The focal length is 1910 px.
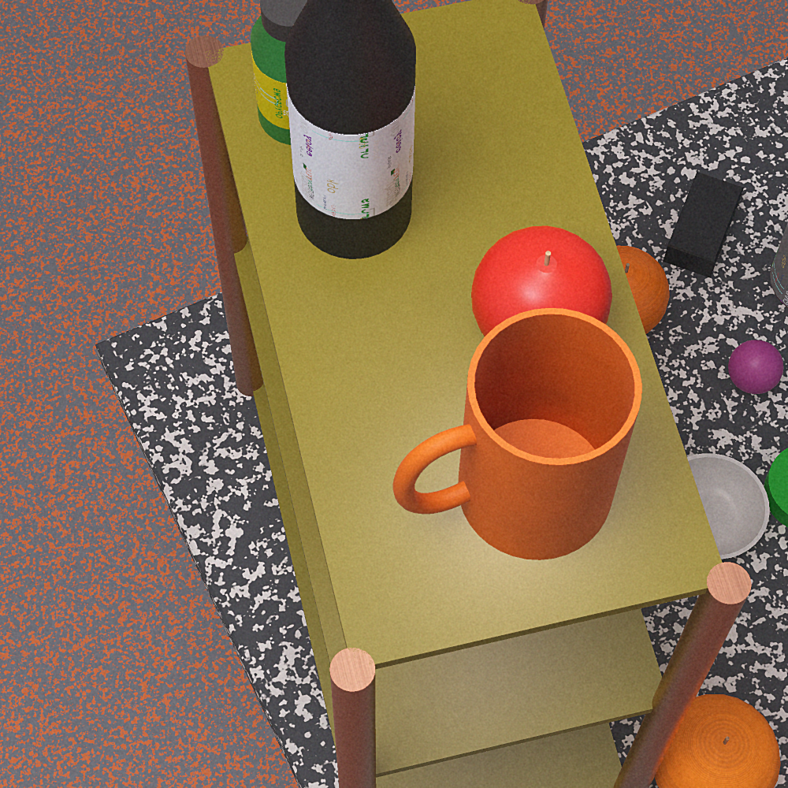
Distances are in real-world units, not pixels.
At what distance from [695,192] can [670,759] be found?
0.452 m

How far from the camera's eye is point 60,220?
244.7 cm

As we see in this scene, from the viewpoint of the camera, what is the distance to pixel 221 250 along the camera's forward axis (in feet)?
3.978

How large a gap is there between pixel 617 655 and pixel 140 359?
480 millimetres

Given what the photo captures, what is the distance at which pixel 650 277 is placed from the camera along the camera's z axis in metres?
1.377

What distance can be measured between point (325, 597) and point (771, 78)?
652 millimetres

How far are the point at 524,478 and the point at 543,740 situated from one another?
500 mm

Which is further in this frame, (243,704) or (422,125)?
(243,704)

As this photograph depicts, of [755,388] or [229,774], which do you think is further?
[229,774]

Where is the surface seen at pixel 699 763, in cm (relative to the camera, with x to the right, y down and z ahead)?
(19.4, 23.5, 121.1)

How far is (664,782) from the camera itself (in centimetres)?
123.0

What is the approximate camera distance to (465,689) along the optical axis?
42.91 inches

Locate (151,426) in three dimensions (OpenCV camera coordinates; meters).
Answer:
(-0.177, 0.024, 1.391)

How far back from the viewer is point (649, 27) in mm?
2583

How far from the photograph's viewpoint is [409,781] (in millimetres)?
1271

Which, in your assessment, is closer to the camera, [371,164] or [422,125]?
[371,164]

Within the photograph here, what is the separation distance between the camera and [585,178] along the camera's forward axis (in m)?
1.002
